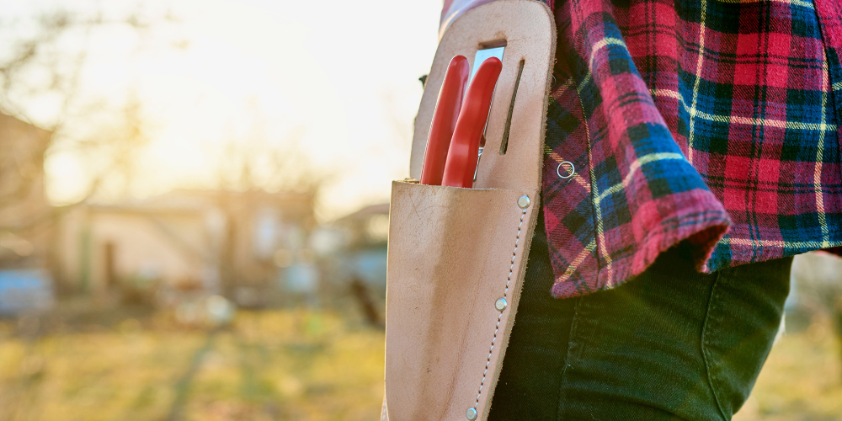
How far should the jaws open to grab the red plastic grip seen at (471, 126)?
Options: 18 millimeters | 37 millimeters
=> 18 millimeters
